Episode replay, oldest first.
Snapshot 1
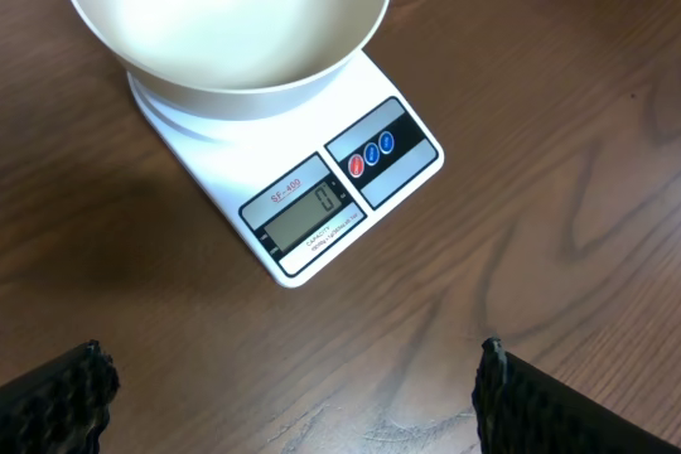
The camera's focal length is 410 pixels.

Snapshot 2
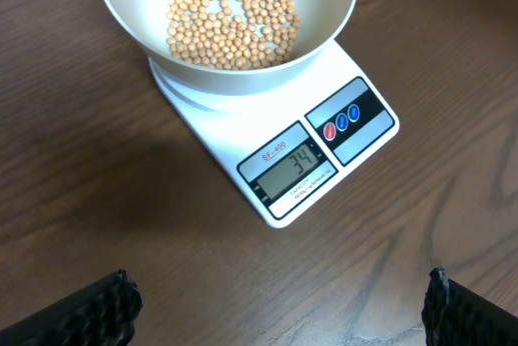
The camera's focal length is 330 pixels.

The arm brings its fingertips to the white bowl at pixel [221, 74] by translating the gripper 1.5 inches to the left, 1.7 inches up and 5.1 inches forward.
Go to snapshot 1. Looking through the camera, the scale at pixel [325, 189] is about 10.8 inches away.
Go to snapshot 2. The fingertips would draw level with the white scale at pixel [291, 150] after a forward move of 7.2 inches.
